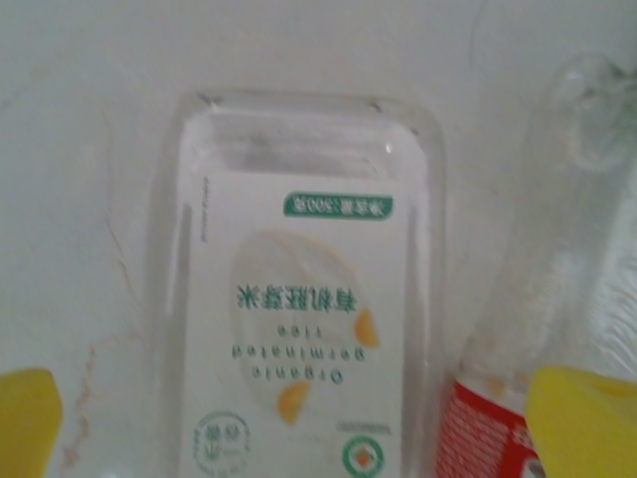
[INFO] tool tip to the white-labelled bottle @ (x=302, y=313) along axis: 3.6 cm
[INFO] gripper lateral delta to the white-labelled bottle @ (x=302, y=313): right: 0.3 cm
